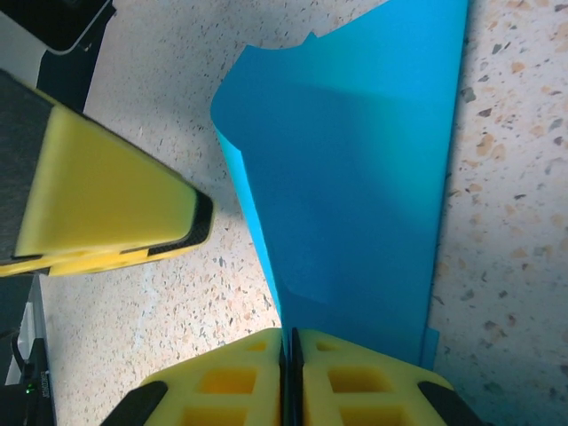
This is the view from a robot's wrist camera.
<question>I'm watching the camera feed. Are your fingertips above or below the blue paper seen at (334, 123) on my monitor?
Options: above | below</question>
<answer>below</answer>
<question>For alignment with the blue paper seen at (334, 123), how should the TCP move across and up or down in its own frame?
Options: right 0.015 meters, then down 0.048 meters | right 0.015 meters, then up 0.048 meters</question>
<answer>right 0.015 meters, then up 0.048 meters</answer>
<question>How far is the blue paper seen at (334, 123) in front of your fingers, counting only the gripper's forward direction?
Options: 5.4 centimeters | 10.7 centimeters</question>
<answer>5.4 centimeters</answer>
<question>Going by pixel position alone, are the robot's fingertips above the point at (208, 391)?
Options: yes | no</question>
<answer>yes</answer>
